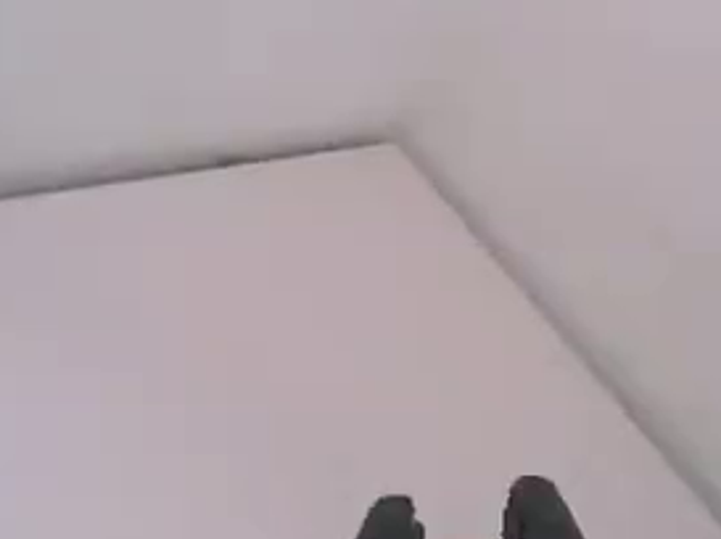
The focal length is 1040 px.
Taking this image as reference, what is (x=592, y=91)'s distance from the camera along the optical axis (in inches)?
35.86

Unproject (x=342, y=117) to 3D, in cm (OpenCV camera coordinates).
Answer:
(-1.6, -13.8, 93.1)

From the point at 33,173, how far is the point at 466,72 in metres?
0.45

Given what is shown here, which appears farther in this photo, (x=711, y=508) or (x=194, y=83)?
(x=711, y=508)

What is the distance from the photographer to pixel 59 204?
696mm

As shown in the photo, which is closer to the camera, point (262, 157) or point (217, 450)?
point (217, 450)

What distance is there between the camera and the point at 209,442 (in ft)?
2.08

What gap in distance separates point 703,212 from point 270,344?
1.302ft

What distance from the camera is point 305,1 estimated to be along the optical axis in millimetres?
741

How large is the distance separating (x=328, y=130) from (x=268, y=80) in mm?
147

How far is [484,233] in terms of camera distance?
1.01 m

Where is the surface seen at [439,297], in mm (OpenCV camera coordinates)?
(70, 23, 899)

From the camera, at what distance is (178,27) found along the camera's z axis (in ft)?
2.19

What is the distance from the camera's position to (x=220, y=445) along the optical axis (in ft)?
2.09

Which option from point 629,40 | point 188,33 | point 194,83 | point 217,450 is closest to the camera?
point 217,450

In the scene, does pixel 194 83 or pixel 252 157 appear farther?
pixel 252 157

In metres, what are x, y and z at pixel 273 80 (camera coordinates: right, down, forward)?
(-0.067, -0.147, 0.798)

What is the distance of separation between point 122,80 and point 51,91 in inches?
2.03

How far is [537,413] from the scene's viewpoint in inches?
33.97

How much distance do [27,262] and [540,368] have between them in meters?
0.46

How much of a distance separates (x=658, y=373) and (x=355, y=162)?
0.34m

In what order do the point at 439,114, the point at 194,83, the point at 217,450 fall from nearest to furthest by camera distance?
the point at 217,450
the point at 194,83
the point at 439,114

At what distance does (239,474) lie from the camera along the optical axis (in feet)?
2.07
